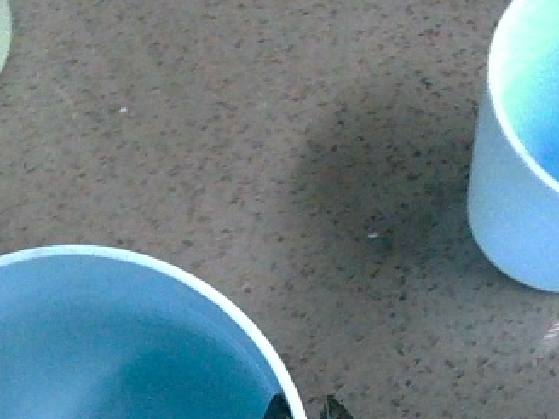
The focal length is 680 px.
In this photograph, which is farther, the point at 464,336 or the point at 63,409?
the point at 464,336

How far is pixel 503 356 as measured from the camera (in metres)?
0.218

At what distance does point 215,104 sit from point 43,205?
0.075 meters

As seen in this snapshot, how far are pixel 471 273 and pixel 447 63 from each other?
81 millimetres

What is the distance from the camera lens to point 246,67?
0.266 m

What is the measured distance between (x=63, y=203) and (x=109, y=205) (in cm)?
1.8

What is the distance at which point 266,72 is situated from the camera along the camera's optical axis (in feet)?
0.867

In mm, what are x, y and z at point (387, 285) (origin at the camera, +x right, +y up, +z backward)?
(36, -26, -229)

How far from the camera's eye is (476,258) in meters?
0.231

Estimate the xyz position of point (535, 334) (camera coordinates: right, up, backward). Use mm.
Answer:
(82, -40, -220)

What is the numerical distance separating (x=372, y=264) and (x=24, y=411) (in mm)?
128

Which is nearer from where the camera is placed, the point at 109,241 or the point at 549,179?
the point at 549,179

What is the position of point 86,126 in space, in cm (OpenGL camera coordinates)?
(-7.5, 3.2, -26.1)

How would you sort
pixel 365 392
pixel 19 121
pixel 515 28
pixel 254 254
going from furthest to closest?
1. pixel 19 121
2. pixel 254 254
3. pixel 365 392
4. pixel 515 28

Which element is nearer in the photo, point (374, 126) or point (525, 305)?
point (525, 305)

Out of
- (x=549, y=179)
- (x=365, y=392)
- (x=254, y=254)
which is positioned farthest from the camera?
(x=254, y=254)

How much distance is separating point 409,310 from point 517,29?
9.4 cm

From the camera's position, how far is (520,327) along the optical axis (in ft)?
0.726

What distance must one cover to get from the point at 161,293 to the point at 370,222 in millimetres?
140

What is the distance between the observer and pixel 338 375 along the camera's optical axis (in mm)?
218

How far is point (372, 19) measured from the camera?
0.270 meters

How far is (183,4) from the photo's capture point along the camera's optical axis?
279mm

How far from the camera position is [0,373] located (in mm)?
128
